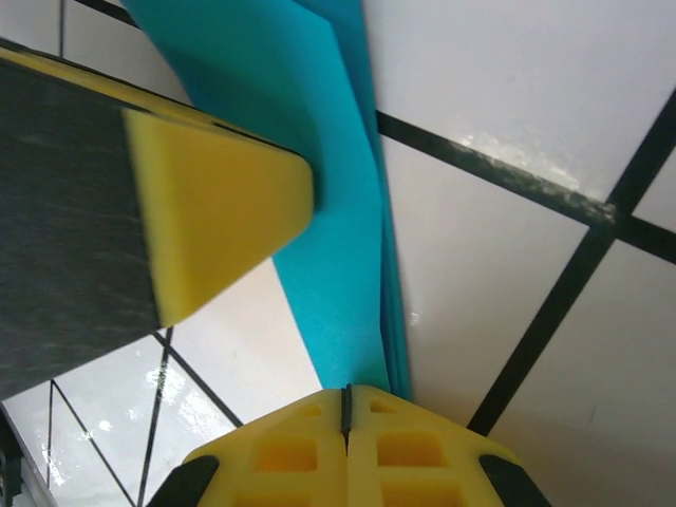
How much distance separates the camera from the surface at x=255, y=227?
7.8 centimeters
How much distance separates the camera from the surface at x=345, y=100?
8.7 centimeters
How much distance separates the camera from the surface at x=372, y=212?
8.7 centimeters
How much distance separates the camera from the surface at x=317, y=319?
10.1 centimeters
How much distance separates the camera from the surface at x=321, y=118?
9.2 centimeters
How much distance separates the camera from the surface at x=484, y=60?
7.1 centimeters
